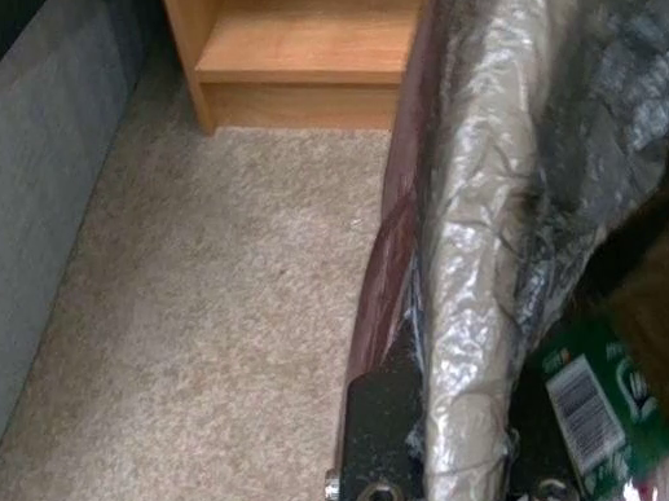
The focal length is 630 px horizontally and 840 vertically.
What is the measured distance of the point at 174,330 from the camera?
62.2 cm

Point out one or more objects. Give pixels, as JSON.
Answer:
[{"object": "green-labelled bottle", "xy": [601, 405]}]

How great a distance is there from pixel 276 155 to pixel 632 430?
1.777 feet

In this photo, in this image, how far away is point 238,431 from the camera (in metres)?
0.550

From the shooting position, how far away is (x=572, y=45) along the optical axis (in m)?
0.124

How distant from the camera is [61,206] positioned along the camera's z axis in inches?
26.59

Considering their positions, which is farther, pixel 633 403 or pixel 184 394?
pixel 184 394

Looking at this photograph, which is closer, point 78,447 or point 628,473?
point 628,473

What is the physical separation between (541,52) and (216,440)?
0.477 meters

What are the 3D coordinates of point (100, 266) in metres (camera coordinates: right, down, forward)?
(-0.244, 0.013, 0.684)

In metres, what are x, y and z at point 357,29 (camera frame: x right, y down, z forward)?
(0.028, -0.189, 0.738)

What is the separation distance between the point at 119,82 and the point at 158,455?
40.0cm

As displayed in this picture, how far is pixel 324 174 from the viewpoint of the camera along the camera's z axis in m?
0.714

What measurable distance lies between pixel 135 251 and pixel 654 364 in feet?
1.806

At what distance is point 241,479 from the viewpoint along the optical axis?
525 millimetres

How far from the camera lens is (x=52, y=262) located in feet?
2.155

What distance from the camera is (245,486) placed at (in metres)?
0.521

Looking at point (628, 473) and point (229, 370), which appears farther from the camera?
point (229, 370)
